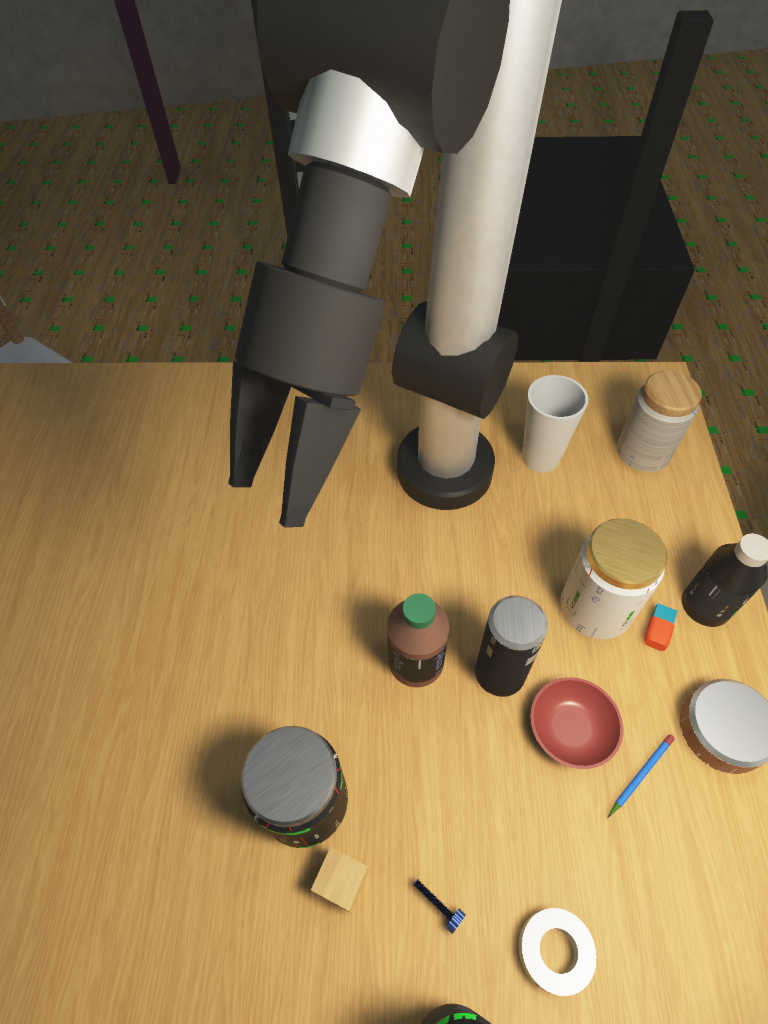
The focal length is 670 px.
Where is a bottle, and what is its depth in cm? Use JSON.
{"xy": [417, 640], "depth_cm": 62.0}
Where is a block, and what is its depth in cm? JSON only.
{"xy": [340, 880], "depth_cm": 57.1}
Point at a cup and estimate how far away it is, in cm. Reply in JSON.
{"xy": [549, 429], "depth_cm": 77.3}
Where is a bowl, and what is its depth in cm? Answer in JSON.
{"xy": [577, 723], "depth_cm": 67.2}
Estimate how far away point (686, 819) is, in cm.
62.5
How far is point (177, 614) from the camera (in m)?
0.75
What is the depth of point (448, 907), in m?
0.59
